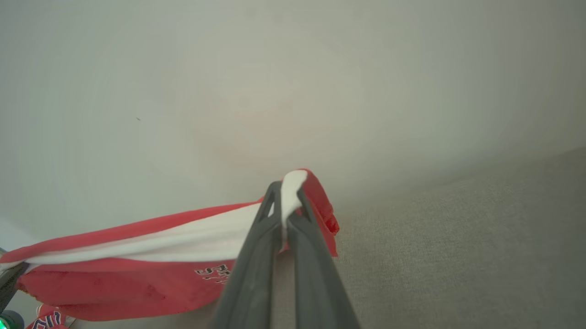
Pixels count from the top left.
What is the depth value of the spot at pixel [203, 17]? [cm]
Maybe 31.5 centimetres.
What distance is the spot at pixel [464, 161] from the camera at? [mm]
Somewhere near 379 millimetres.
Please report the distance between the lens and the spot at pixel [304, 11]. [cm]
Around 29.6 centimetres.
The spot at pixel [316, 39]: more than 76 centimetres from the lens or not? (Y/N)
N.
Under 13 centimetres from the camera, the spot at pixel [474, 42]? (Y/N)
N.
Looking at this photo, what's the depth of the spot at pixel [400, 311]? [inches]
It's 7.7 inches away.
